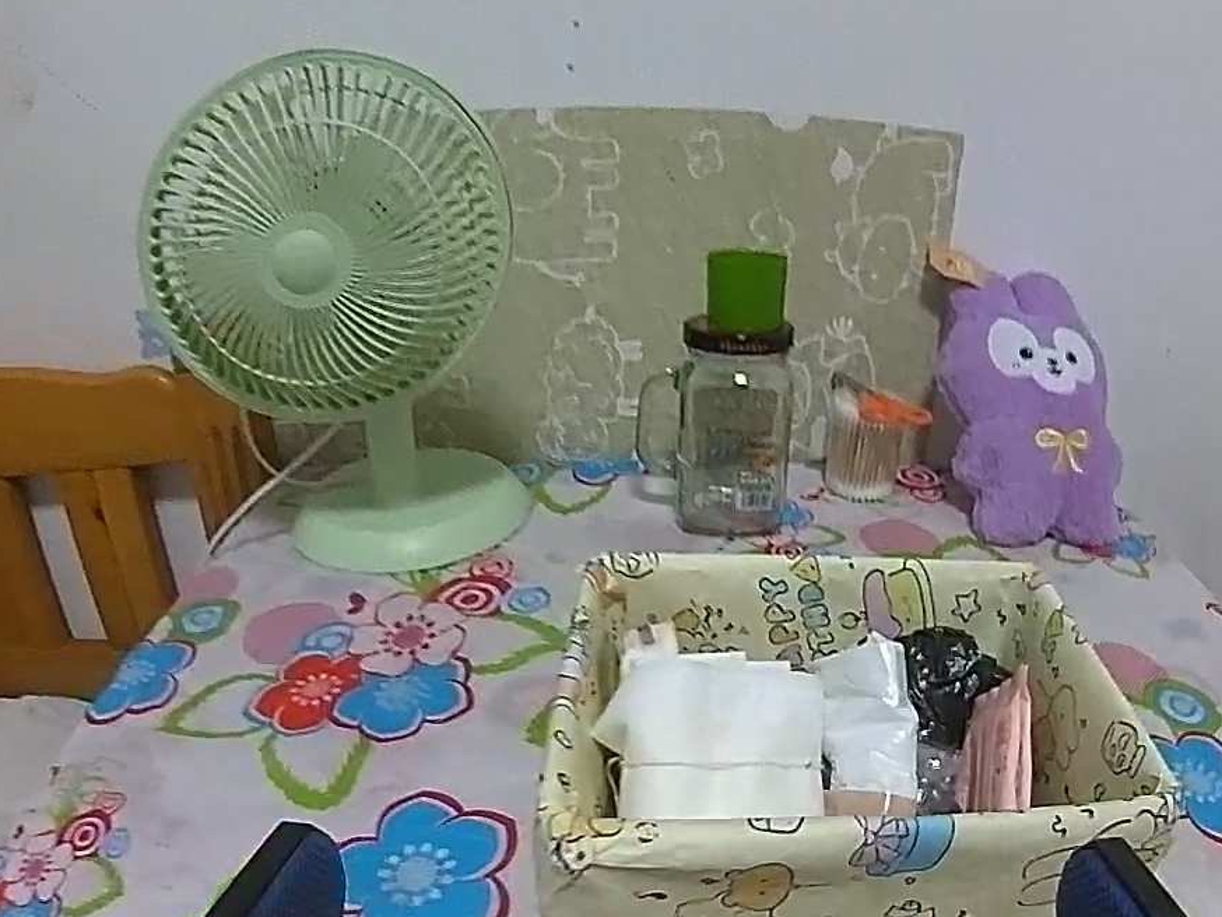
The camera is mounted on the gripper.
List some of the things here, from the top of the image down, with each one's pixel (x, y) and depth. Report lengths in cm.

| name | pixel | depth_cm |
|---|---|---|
| green electric fan | [323, 234] | 38.1 |
| glass jar mug | [713, 427] | 54.8 |
| cotton swab container | [873, 435] | 61.5 |
| purple plush toy | [1038, 456] | 56.8 |
| black plastic bag | [947, 670] | 33.5 |
| pink packet | [994, 769] | 30.0 |

